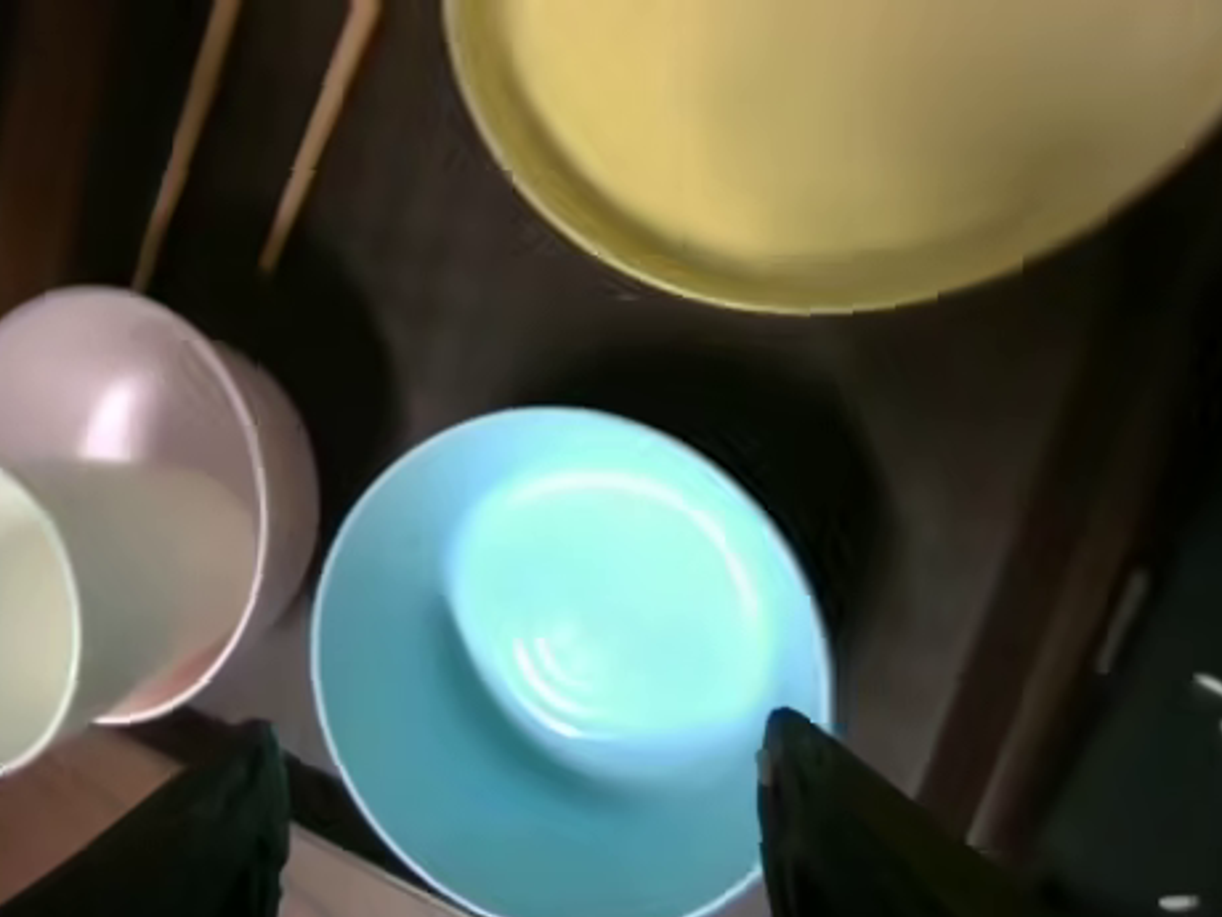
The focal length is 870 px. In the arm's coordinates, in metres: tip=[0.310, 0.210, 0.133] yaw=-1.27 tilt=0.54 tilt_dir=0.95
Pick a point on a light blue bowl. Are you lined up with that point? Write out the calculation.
Light blue bowl: pixel (567, 663)
Going straight down, the gripper lands at: (687, 606)
Offset right in the picture: about -0.033 m
Offset up in the picture: about -0.018 m
Picture right, in the arm's axes = (cos(yaw), sin(yaw)) = (cos(-1.27), sin(-1.27)) = (0.296, -0.955)
Picture up, in the arm's axes = (-sin(yaw), cos(yaw)) = (0.955, 0.296)
Move = offset right * picture right + offset up * picture up = -0.033 * (0.296, -0.955) + (-0.018) * (0.955, 0.296) = (-0.027, 0.026) m
New position = tip + move = (0.310, 0.210) + (-0.027, 0.026) = (0.283, 0.236) m
Distance to move = sqrt((-0.027)^2 + 0.026^2) = 0.037 m
Lined up (within 0.02 m)? 0.037 >= 0.02, so no
